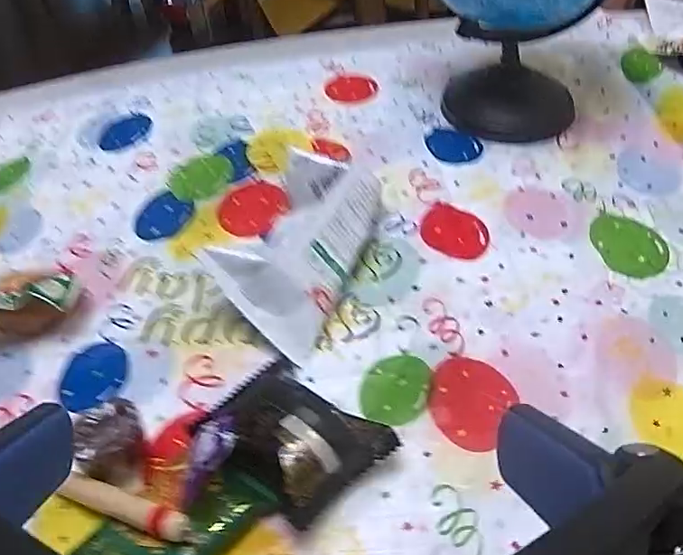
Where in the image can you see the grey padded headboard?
I don't see a grey padded headboard.
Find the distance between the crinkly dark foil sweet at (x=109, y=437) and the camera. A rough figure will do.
10 inches.
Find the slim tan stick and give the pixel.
(x=122, y=503)
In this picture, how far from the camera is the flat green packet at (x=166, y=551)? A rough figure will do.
9 inches.
